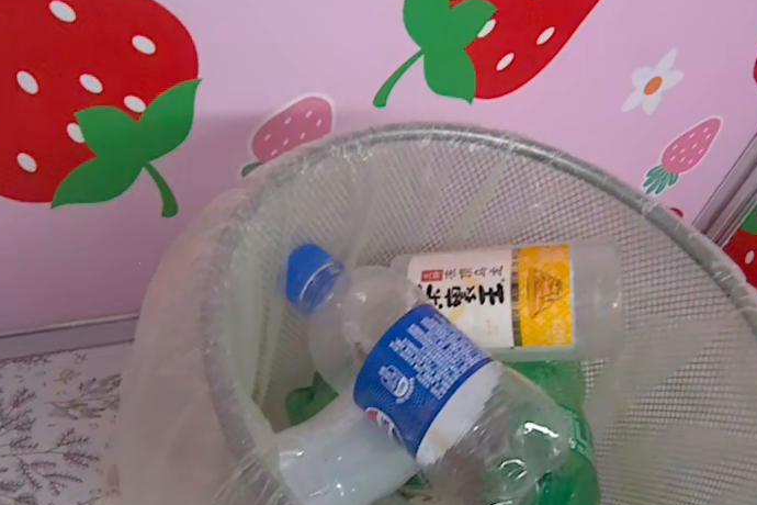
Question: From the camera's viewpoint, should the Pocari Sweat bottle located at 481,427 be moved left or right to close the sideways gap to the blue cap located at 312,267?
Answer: left

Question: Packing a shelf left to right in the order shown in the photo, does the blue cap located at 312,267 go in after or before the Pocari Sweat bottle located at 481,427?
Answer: before

